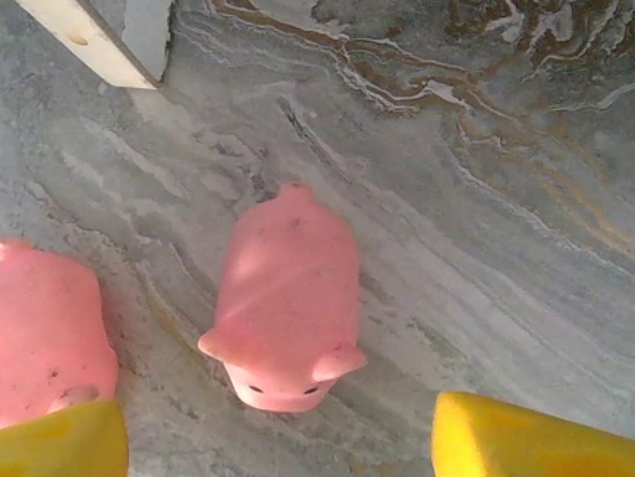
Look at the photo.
[INFO] point x=426, y=354 depth: 14 cm
[INFO] viewer distance to the grey table located at x=506, y=147: 14 cm
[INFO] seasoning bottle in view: no
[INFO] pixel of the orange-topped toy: not visible
